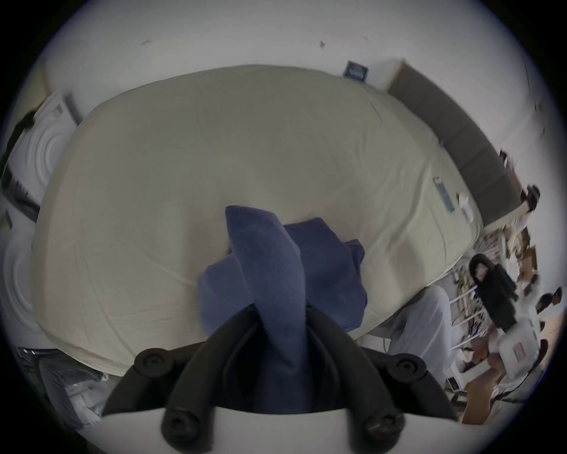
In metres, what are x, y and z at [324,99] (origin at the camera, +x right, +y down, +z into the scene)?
(0.149, -0.474, 0.490)

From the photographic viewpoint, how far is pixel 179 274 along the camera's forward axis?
0.715 feet

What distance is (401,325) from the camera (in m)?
0.300

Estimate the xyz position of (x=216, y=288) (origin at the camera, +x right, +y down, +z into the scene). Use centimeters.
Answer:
(-9.3, 8.3, 20.9)

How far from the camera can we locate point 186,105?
36.5 cm

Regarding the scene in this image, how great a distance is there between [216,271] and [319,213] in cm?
19.9

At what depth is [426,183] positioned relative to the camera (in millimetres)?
427

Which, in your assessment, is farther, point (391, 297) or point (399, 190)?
point (399, 190)

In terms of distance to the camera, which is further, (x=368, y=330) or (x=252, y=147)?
(x=252, y=147)

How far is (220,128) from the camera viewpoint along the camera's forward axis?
33.9cm

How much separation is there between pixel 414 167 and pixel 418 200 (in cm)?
15.7

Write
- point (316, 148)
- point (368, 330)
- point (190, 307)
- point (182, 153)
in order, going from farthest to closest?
1. point (316, 148)
2. point (182, 153)
3. point (368, 330)
4. point (190, 307)

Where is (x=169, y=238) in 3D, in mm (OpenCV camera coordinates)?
(-186, 18, 233)

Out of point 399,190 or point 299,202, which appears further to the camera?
point 399,190

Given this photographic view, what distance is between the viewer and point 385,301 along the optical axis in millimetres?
268

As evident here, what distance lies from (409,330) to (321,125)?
57.2cm

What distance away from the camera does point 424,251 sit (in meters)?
0.323

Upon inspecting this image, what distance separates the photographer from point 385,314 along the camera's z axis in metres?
0.262

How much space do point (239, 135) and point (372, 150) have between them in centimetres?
37.0

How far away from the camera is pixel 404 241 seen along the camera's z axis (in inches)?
12.52

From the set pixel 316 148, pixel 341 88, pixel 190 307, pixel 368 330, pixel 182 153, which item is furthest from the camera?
pixel 341 88

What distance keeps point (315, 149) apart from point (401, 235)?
0.284m

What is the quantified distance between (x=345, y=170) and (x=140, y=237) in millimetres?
440
